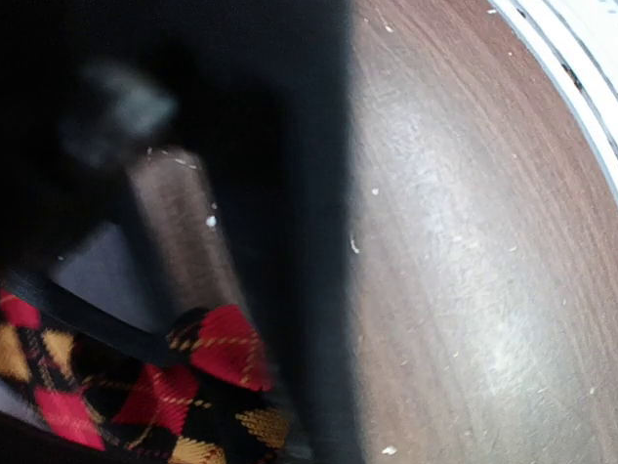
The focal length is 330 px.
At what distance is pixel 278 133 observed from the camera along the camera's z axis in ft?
0.438

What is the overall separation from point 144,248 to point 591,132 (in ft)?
0.732

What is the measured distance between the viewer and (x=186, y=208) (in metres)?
0.134

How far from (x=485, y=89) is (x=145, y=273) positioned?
0.175 meters

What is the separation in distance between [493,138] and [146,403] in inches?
7.34

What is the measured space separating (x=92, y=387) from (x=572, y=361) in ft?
0.710

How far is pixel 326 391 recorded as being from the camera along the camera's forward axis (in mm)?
118

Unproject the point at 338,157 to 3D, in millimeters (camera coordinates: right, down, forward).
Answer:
(12, -30, 130)

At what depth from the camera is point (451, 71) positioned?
13.0cm

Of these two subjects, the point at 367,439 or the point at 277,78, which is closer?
the point at 367,439

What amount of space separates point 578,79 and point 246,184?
181 millimetres

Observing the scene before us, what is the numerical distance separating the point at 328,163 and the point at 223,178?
44 mm

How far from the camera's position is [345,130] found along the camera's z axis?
0.431ft

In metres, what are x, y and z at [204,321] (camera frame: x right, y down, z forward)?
(-0.042, 0.035, 0.123)

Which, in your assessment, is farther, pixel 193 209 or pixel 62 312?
pixel 193 209

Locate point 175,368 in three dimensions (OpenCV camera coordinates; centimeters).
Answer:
(-5.5, 5.5, 11.8)

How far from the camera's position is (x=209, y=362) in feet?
0.387

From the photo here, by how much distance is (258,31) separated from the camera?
0.450 feet

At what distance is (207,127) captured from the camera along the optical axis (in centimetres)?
13.4

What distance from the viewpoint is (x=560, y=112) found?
12.2 cm
